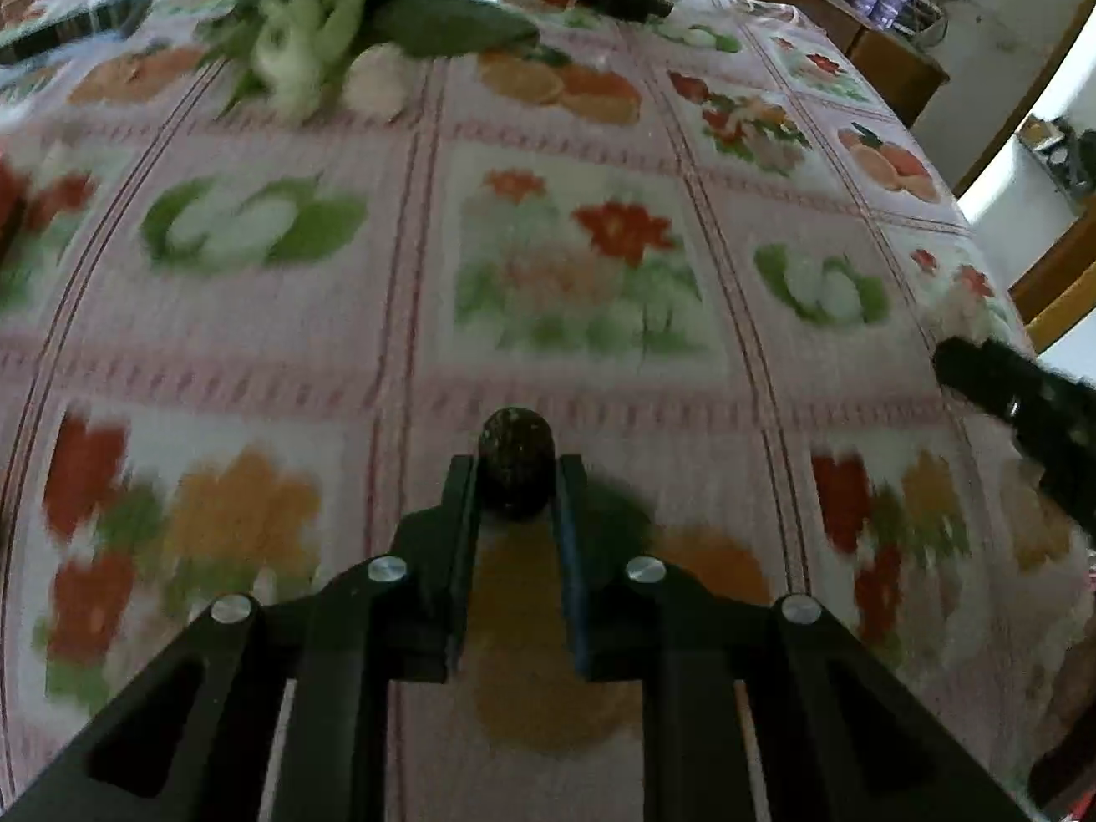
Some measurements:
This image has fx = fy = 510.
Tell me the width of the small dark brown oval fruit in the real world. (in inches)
0.7
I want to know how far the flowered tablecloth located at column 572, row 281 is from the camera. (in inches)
6.7
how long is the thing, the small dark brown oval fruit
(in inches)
1.1
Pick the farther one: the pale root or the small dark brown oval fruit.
pale root
